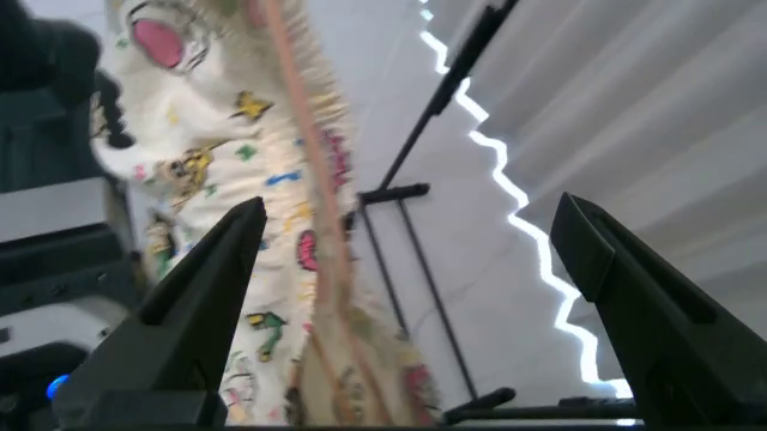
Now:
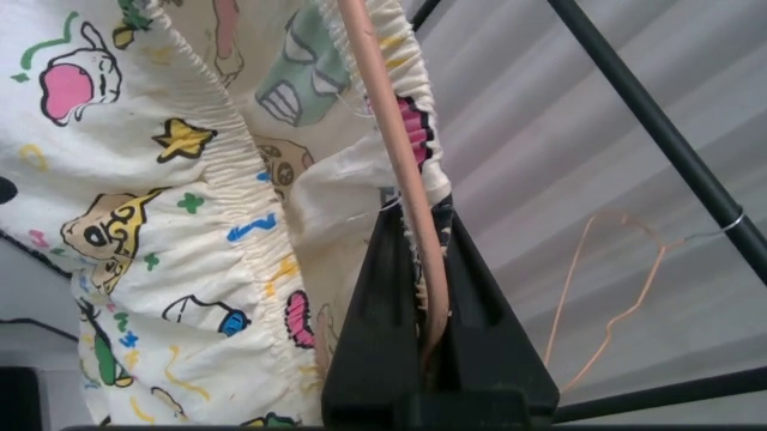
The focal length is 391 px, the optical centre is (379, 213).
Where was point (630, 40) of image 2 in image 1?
out of view
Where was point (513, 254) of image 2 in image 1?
[690, 199]
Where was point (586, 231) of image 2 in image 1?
out of view
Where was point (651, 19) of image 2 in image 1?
out of view
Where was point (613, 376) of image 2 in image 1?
out of view
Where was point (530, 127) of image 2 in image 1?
[720, 34]
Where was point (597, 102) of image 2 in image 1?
out of view
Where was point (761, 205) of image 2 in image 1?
out of view
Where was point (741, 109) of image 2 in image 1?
out of view
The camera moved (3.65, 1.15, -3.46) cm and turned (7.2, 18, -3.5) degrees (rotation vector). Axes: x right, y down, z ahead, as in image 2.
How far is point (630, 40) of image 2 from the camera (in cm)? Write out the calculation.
In image 1: out of view, so can't triangulate
Depth ≈ 95.4 cm
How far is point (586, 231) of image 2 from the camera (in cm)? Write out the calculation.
In image 1: out of view, so can't triangulate
Depth ≈ 108.0 cm
